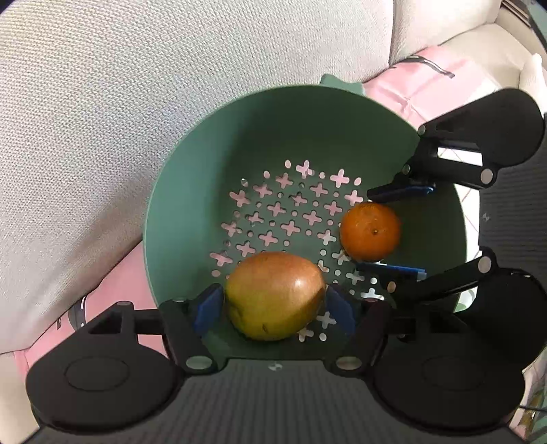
To grasp the yellow-red pear at column 275, row 295, the gripper must open about 2.2 in.
When the beige sofa cushion at column 137, row 85 and the pink cloth at column 424, row 82 are compared by distance to the camera, the closer is the beige sofa cushion.
The orange mandarin at column 371, row 231 lies at roughly 6.5 in from the camera.
The green colander at column 219, row 143 is at a depth of 6.9 in.
